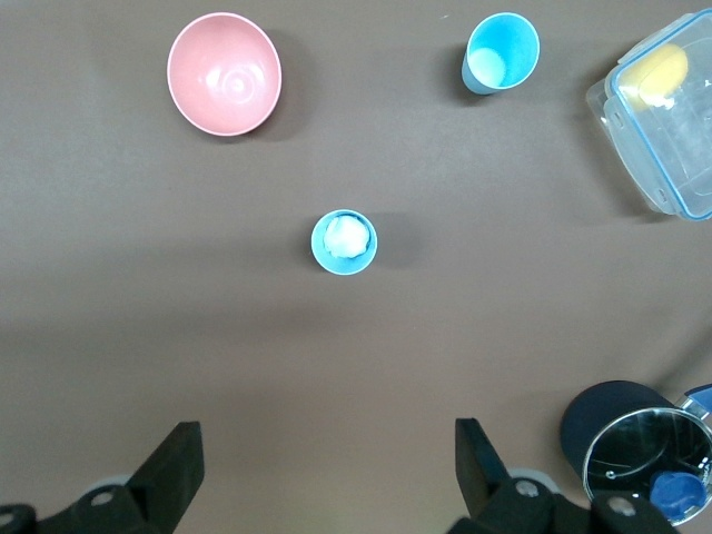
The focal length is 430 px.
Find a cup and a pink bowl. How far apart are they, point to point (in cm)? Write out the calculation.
Cup: at (501, 60), depth ≈ 51.7 cm
Pink bowl: at (224, 61), depth ≈ 52.6 cm
Difference in the image plane ≈ 33.8 cm
Depth difference = 52.6 − 51.7 = 0.9 cm
Total distance = √(difference in the image plane² + depth difference²) = √(33.8² + 0.9²) = 33.8 cm
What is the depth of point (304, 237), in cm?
58.1
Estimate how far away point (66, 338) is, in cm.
62.3
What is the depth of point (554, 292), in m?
0.579
